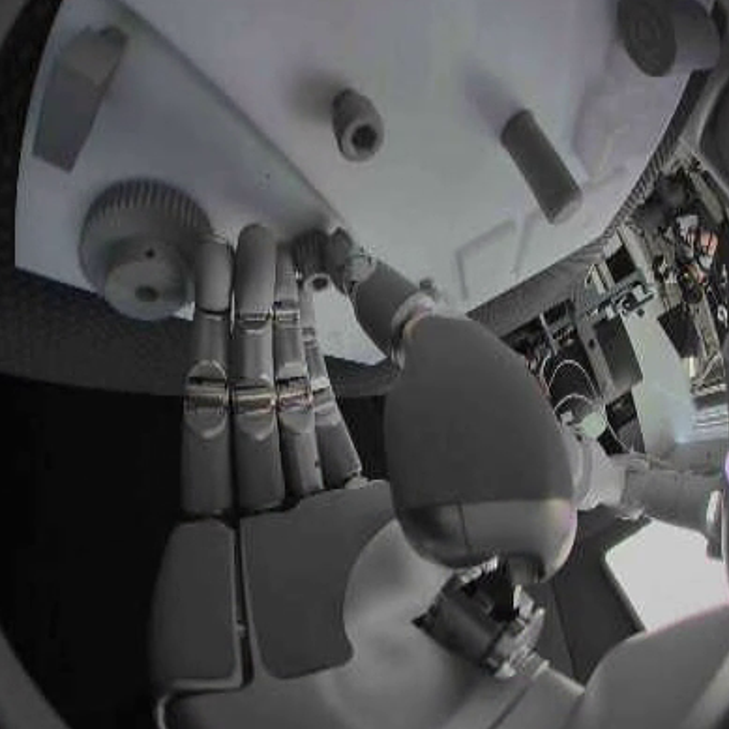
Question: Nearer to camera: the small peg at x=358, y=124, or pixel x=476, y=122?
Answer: the small peg at x=358, y=124

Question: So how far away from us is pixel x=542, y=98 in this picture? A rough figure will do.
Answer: 6 centimetres

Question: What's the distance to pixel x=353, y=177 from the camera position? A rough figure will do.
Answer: 8 centimetres

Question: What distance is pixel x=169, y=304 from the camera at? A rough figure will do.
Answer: 9 centimetres

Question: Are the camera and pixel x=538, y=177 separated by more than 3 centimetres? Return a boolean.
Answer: true

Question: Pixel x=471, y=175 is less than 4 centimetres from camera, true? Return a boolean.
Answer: false

